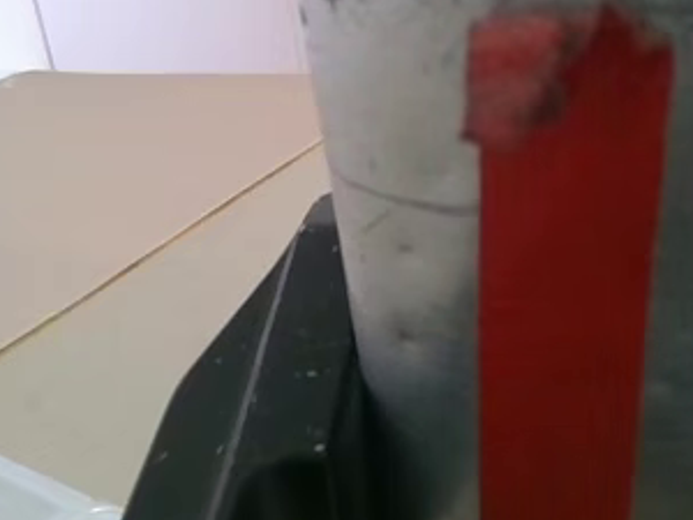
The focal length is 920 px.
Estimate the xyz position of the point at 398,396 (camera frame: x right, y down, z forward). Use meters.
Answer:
(0.004, 0.009, 0.064)

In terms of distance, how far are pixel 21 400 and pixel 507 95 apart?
299 mm

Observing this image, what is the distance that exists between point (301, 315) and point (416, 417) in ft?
0.043

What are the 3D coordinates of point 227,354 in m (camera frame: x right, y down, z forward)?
(-0.008, 0.007, 0.070)

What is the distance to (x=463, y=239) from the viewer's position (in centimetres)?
6.1

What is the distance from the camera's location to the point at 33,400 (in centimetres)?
32.7

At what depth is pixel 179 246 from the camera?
436mm

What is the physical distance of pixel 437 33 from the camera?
59 millimetres

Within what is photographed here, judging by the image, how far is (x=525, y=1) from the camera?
56 mm

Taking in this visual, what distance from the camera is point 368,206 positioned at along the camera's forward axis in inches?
2.47

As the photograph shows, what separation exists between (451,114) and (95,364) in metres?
0.303

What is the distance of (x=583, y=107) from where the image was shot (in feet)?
0.189

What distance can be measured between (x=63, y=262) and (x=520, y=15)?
406mm

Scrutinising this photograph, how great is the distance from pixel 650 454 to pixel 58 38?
0.900 m

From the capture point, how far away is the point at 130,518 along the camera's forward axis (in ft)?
0.206

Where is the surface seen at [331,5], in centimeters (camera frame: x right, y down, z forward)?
(-0.1, -1.7, 6.2)

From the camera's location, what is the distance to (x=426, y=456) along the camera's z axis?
2.53 inches
